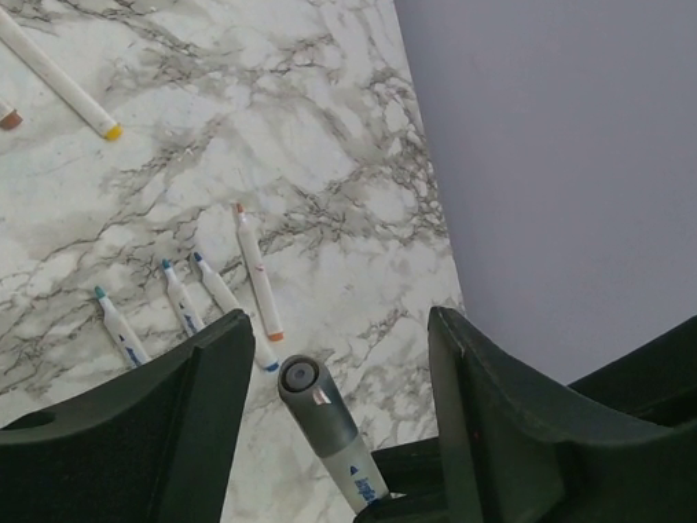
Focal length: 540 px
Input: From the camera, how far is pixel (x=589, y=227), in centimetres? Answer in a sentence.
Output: The estimated depth of pixel (x=589, y=227) from the camera is 66.6 cm.
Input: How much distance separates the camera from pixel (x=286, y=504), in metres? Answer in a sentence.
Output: Measured from the camera, pixel (x=286, y=504) is 0.425 m away.
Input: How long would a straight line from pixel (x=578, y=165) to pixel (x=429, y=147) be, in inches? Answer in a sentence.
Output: The distance separating pixel (x=578, y=165) and pixel (x=429, y=147) is roughly 7.9 in.
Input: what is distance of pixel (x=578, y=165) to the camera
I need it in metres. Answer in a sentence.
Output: Pixel (x=578, y=165) has a depth from the camera of 0.660 m.
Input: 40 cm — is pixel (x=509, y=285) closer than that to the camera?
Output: nope
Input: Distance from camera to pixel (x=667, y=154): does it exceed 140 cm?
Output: nope
